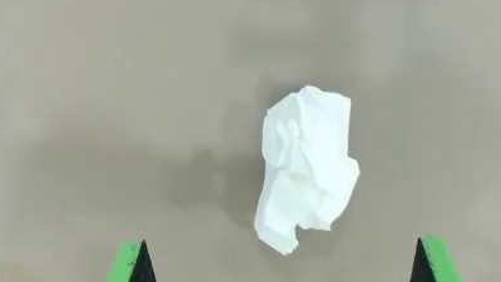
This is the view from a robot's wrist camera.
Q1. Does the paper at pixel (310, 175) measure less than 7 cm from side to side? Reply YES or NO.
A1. YES.

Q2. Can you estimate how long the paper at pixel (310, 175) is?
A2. Roughly 6.1 cm.

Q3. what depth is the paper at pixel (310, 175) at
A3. Roughly 19.5 cm.

